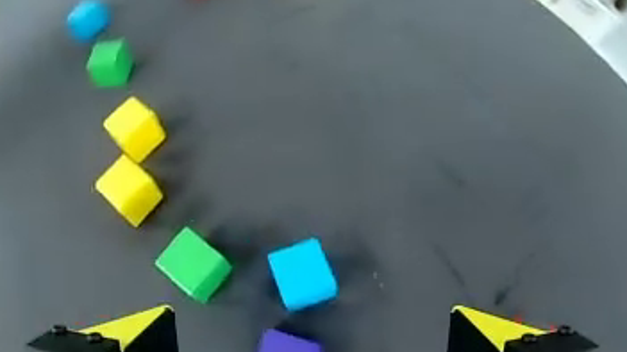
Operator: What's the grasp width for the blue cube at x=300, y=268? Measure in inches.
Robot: 1.2
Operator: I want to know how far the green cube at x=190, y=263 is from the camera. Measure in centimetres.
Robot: 20.0
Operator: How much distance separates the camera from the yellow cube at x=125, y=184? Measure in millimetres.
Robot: 219
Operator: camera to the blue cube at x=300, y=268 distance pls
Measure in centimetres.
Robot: 20.2
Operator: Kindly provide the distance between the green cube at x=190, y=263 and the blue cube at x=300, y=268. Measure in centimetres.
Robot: 6.3
